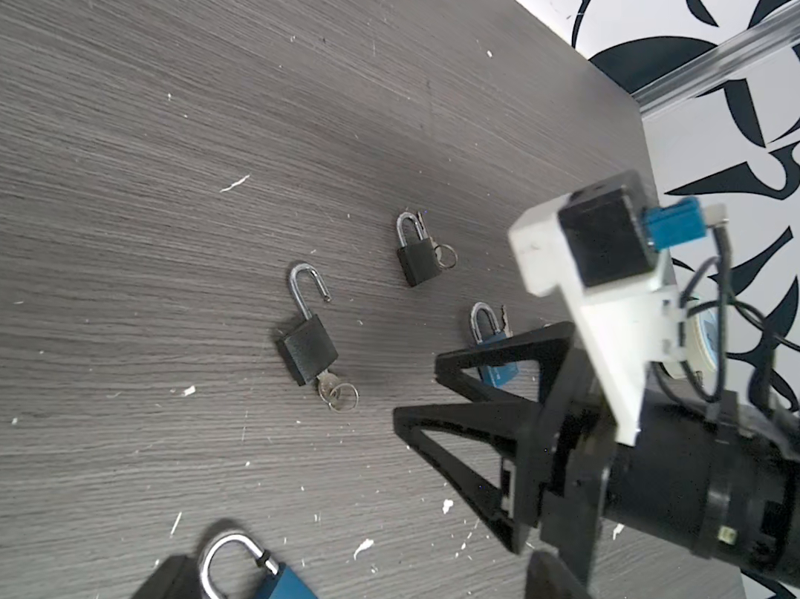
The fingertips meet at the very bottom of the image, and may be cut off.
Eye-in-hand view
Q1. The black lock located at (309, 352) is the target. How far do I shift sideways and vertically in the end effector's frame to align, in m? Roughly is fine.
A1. left: 0.02 m / down: 0.07 m

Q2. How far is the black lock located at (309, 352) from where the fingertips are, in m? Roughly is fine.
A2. roughly 0.20 m

